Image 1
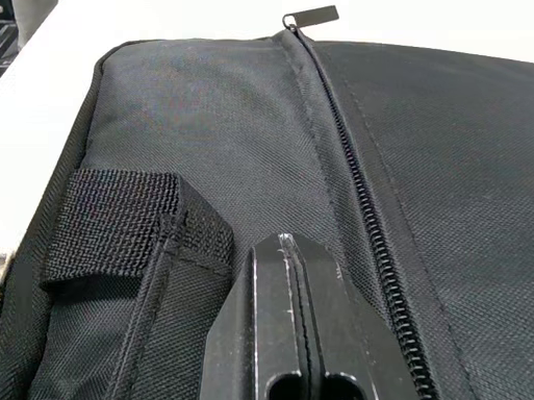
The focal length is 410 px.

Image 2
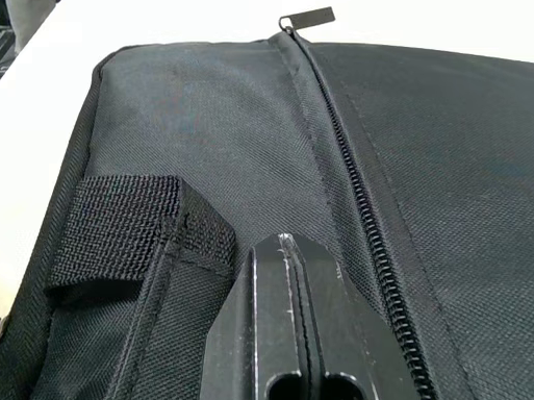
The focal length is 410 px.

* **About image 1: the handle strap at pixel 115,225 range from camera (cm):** 9.8
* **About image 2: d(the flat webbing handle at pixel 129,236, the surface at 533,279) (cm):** 9.2
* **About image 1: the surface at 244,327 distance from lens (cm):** 6.2
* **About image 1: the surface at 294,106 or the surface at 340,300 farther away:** surface at 294,106
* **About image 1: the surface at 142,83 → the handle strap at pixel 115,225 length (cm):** 7.6
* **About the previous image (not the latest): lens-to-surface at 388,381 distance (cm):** 5.7
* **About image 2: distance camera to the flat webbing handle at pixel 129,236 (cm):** 9.5
